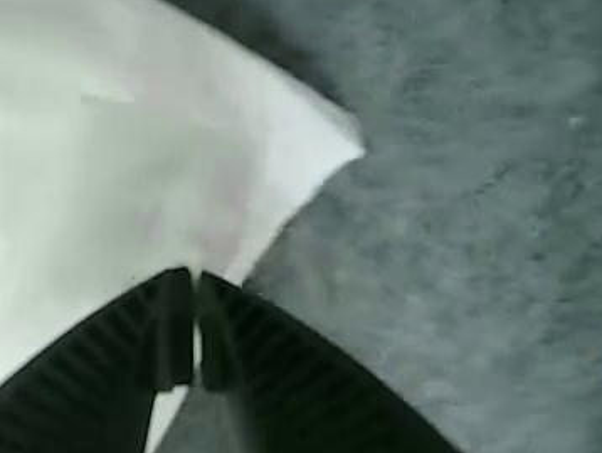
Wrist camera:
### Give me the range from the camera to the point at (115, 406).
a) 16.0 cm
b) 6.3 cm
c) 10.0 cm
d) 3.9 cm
c

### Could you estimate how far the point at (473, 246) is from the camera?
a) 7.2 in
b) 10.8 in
a

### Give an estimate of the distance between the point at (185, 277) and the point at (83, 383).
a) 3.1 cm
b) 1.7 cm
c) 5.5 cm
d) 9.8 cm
a

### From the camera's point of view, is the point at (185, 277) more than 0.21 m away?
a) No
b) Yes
a

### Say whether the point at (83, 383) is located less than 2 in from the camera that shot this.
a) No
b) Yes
a

